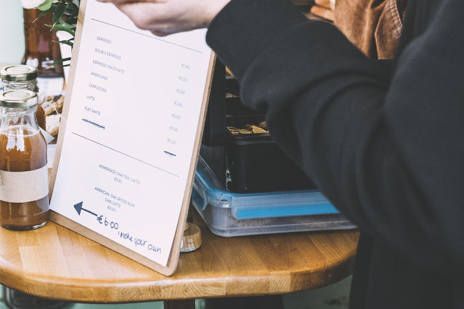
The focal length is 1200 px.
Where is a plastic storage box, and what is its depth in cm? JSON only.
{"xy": [262, 208], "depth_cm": 123.9}
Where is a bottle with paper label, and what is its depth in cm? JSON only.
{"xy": [19, 163], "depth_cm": 122.9}
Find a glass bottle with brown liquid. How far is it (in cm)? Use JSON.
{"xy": [42, 20], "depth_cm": 164.8}
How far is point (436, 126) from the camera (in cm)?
90.6
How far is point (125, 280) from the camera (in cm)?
116.3
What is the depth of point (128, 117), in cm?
120.0
